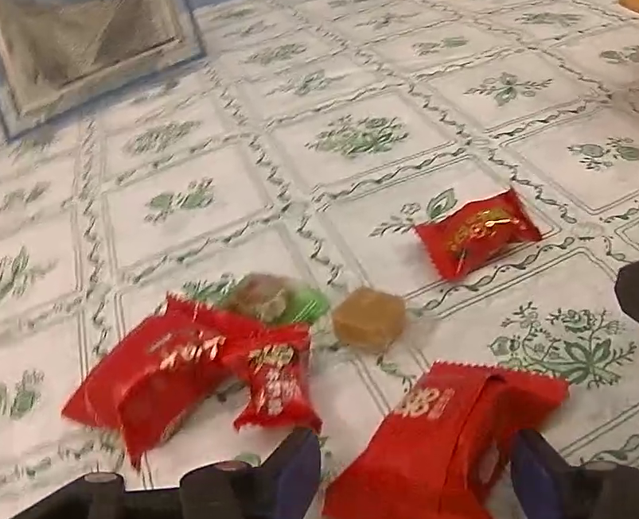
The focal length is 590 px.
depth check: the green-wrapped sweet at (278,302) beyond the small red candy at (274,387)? Yes.
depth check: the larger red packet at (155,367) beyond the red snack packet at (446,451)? Yes.
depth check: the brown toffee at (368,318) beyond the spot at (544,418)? Yes.
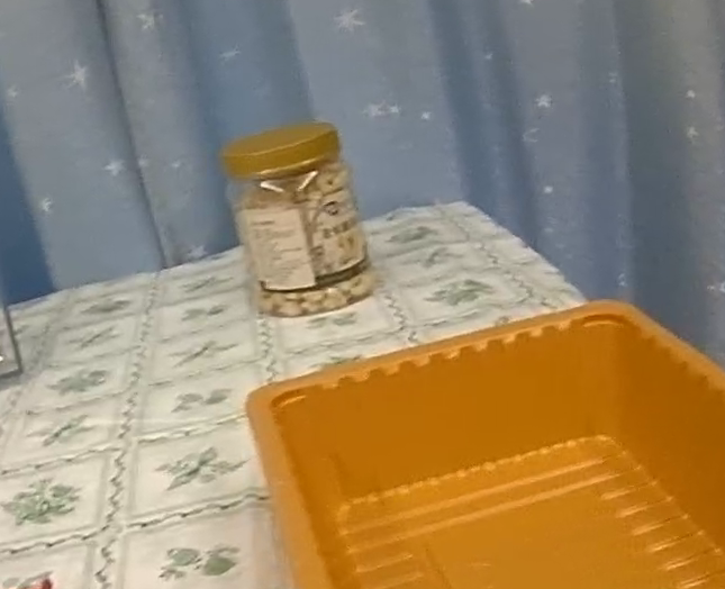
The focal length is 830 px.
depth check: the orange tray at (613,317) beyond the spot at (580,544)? Yes.
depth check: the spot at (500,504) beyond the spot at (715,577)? Yes.
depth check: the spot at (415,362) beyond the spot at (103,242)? No.
